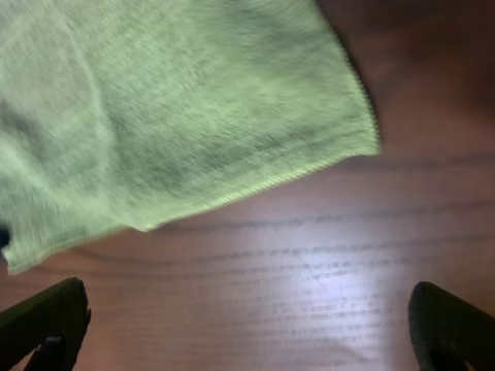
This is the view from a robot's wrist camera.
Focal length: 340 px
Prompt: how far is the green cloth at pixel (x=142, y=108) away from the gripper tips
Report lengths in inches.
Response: 6.4

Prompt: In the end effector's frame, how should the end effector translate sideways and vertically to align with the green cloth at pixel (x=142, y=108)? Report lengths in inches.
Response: 2.7 left / 1.0 up

